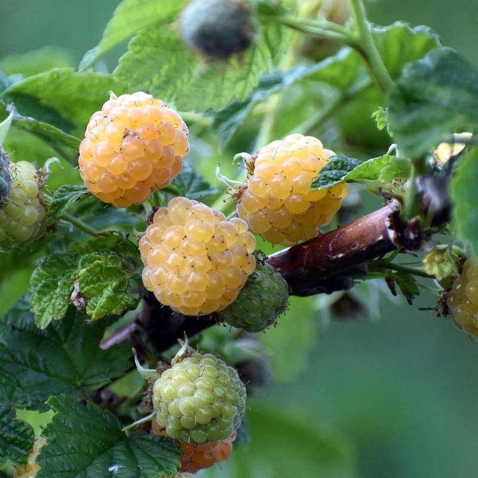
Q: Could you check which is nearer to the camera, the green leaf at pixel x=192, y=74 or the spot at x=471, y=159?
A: spot at x=471, y=159
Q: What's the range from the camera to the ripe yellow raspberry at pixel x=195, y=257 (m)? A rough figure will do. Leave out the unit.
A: 0.16
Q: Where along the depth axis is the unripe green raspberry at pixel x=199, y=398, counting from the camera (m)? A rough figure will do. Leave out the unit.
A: 0.16
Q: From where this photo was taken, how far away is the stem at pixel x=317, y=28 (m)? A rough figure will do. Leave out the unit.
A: 0.18
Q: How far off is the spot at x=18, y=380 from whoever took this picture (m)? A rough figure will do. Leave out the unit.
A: 0.18
